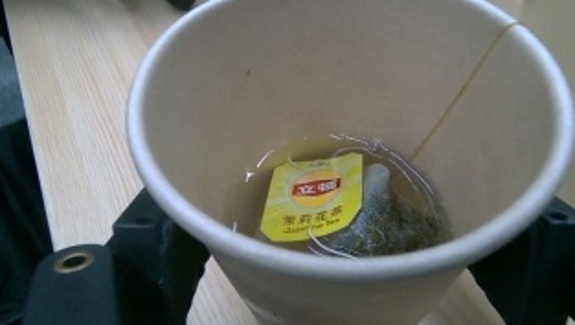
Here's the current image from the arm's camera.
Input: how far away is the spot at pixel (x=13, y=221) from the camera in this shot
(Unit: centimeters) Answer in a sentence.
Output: It's about 26.0cm away.
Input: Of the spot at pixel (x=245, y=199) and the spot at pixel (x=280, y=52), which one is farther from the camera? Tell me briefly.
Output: The spot at pixel (x=245, y=199).
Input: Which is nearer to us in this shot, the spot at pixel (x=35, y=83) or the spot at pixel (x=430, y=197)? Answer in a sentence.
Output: That would be the spot at pixel (x=430, y=197).
